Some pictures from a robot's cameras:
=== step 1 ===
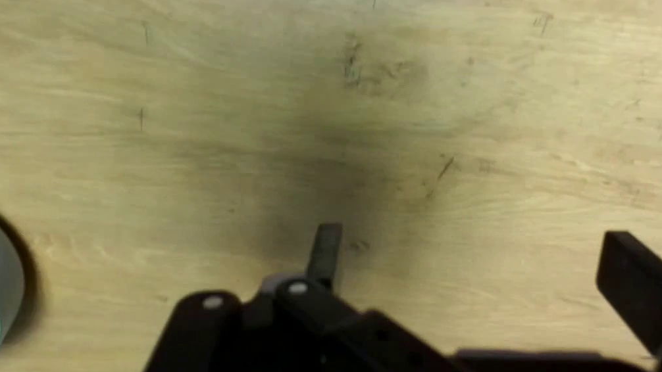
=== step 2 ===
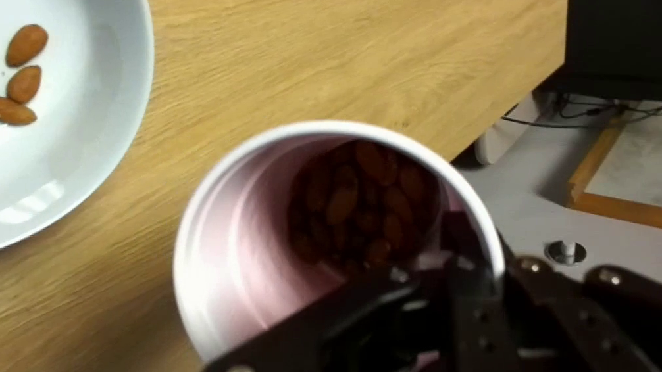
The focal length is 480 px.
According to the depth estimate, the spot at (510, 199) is 115.5 cm from the camera.
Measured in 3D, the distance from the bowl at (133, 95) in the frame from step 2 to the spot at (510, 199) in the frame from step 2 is 106.0 cm.
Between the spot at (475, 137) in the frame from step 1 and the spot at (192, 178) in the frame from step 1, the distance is 22.9 cm.
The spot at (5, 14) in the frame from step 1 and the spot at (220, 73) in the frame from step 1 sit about 13.8 cm from each other.
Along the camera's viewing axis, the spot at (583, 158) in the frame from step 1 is 39.2 cm out.
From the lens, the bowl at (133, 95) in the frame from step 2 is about 24.6 cm away.
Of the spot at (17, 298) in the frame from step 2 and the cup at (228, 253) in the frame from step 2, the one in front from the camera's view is the cup at (228, 253) in the frame from step 2.
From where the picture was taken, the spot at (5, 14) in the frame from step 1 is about 33.8 cm away.
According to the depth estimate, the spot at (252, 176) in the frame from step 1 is 39.4 cm from the camera.
